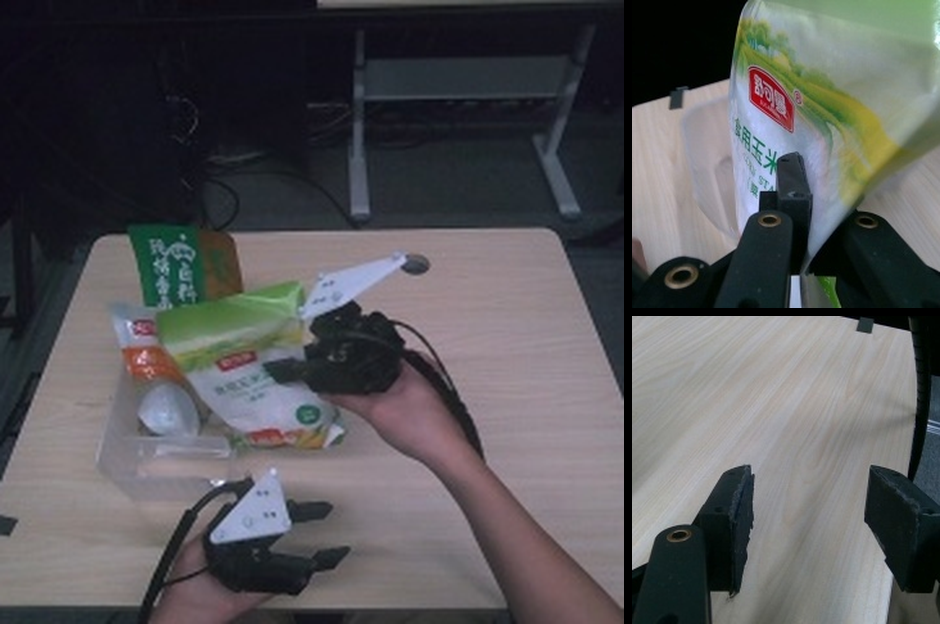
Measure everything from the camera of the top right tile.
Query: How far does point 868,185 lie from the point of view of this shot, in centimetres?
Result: 7.0
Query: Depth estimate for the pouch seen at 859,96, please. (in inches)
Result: 2.9
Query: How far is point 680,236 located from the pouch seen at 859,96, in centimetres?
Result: 29.2
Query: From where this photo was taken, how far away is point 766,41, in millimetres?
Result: 125
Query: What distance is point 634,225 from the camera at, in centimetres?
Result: 31.7
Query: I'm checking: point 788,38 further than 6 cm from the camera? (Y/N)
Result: Y
